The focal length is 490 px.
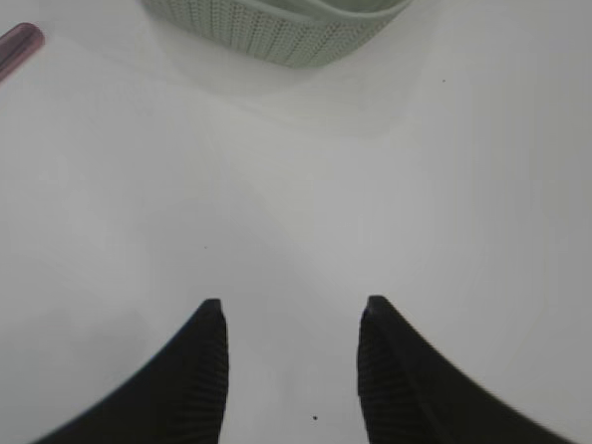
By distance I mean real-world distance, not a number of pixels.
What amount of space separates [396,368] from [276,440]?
0.667 feet

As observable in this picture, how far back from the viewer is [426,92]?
30.9 centimetres

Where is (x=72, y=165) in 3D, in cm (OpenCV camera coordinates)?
(-11.8, -3.0, 25.8)

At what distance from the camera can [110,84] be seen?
0.873 ft

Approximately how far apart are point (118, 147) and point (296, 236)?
0.357ft

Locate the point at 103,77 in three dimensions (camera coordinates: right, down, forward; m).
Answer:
(-0.105, -0.079, 0.266)

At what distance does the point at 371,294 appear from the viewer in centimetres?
28.7

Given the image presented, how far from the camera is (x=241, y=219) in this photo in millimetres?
274

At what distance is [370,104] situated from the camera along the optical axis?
0.299m

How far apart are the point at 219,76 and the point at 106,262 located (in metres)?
0.121

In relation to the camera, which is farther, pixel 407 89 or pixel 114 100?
pixel 407 89

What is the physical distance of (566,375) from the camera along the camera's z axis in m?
0.308

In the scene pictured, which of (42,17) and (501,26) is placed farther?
(501,26)

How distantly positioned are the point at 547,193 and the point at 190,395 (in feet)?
0.991

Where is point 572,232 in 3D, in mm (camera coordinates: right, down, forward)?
(179, 7, 320)

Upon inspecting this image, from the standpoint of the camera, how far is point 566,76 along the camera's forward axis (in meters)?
0.332

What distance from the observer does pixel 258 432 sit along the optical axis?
0.873ft

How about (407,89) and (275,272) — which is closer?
(275,272)

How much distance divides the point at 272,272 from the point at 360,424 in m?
0.098

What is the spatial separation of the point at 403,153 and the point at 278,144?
0.078 m

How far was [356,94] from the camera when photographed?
0.298 m
